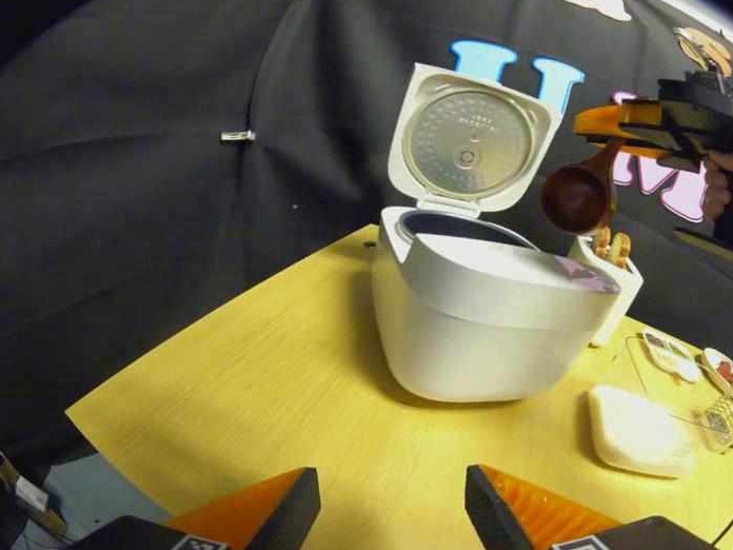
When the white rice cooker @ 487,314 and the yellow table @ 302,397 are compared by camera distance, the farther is the yellow table.
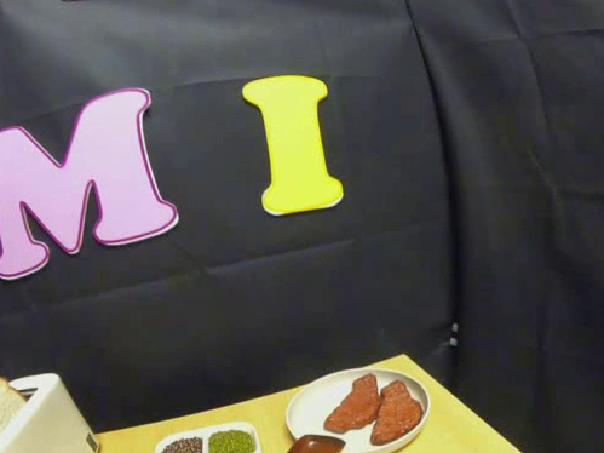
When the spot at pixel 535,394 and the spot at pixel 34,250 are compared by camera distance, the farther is the spot at pixel 535,394.
